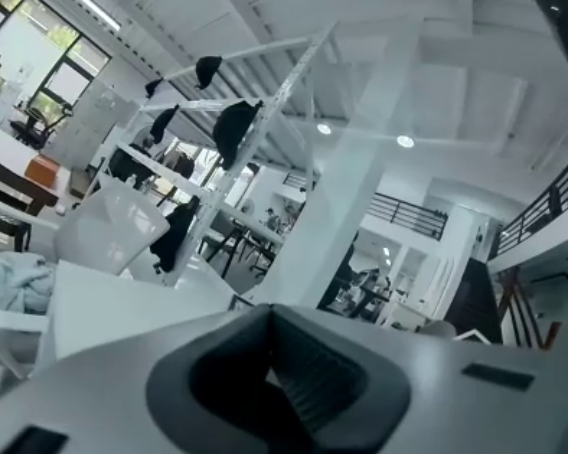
What is the distance between the camera and pixel x=261, y=287 (cm)?
Answer: 100
Of pixel x=185, y=13 and pixel x=193, y=120, which lies nearer to the camera?
Answer: pixel x=193, y=120
Compute the depth of pixel x=369, y=18 in camera coordinates. (Unit: cm)
Answer: 125
Let me check the distance from pixel x=193, y=120 to pixel x=185, y=13. (Unit: cm)
Answer: 211
Which is nearest the camera out of pixel x=355, y=173 and pixel x=211, y=19?
Answer: pixel x=355, y=173
Please report the distance between the lens and pixel x=120, y=170. (Unit: cm)
Answer: 188
